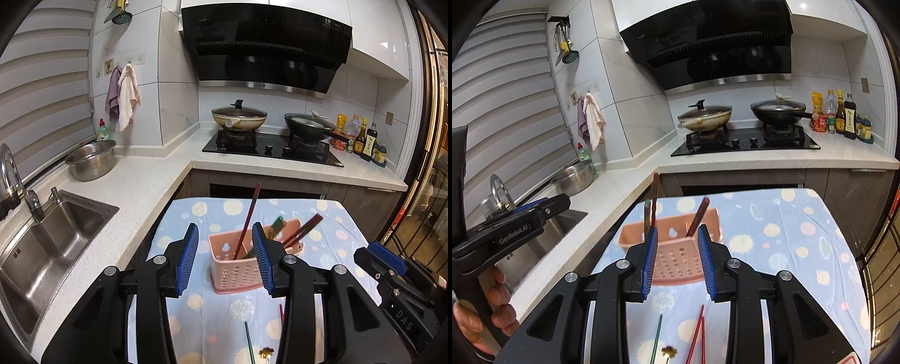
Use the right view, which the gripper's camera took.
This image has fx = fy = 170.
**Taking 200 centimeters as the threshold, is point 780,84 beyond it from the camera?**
Nope

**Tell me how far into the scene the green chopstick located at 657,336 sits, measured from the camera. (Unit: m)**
Approx. 0.236 meters

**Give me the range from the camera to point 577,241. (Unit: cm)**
Approx. 44.9 centimeters

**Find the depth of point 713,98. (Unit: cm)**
Approx. 107.9 centimeters

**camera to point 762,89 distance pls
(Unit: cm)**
Approx. 91.4 centimeters

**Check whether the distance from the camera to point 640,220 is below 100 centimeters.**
Yep

